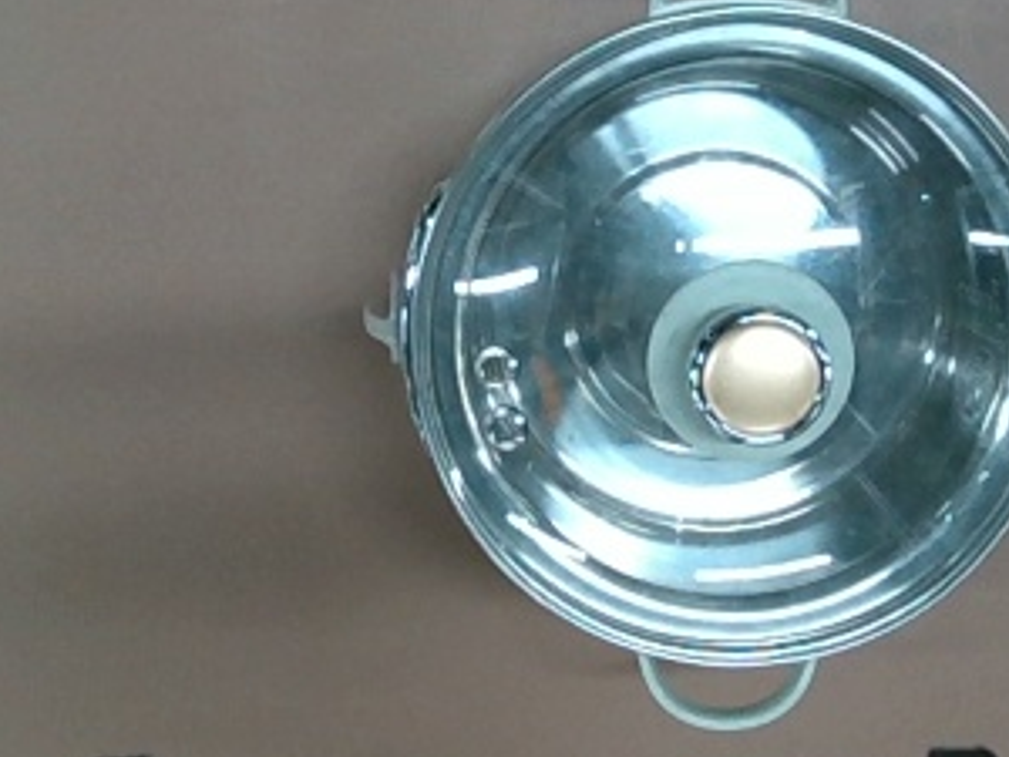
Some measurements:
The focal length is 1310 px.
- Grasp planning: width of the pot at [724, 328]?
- around 24.0 cm
